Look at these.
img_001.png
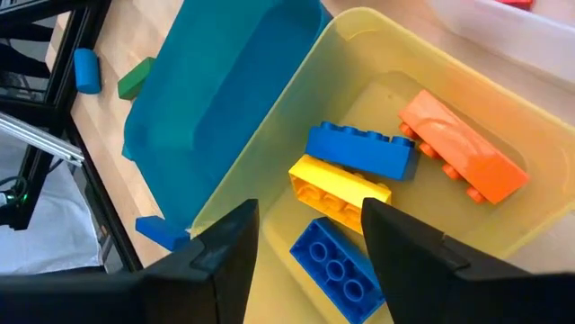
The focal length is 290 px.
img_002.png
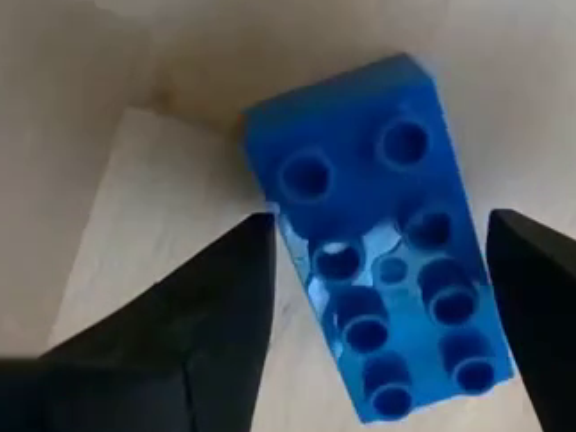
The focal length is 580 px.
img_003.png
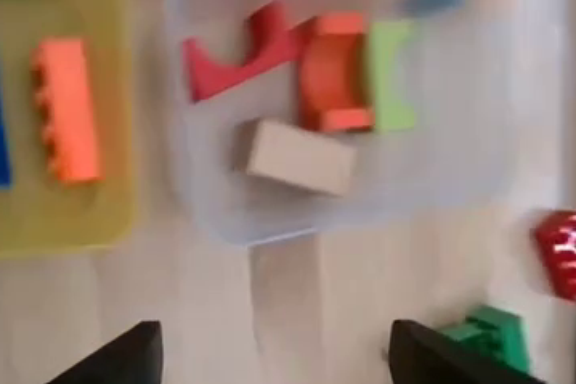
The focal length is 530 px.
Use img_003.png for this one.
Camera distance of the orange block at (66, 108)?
About 24 centimeters.

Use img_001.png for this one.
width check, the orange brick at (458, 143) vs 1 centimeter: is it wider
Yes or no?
yes

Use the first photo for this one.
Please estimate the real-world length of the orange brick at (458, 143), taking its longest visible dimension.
Approximately 6 centimeters.

